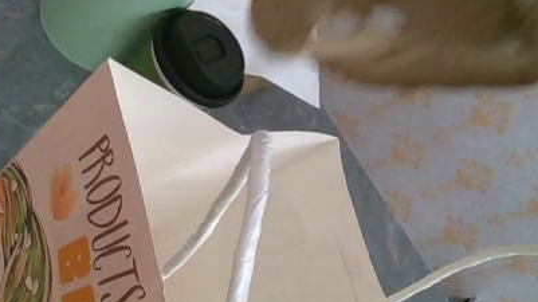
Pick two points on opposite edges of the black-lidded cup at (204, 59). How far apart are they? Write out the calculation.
Actual span ≈ 8.3 cm
Edge pixels: (153, 31), (243, 81)
Apparent span = √((243 − 153)² + (81 − 31)²) = 103 px
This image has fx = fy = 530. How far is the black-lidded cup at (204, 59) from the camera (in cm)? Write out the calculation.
Distance from the camera = focal length × actual span / apparent span = 530 × 8.3 / 103 = 42.7 cm
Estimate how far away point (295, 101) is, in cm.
69.5
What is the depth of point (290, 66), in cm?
61.2
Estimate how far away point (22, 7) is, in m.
0.482
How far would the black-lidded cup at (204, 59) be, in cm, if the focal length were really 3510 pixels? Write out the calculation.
Distance from the camera = focal length × actual span / apparent span = 3510 × 8.3 / 103 = 282.8 cm
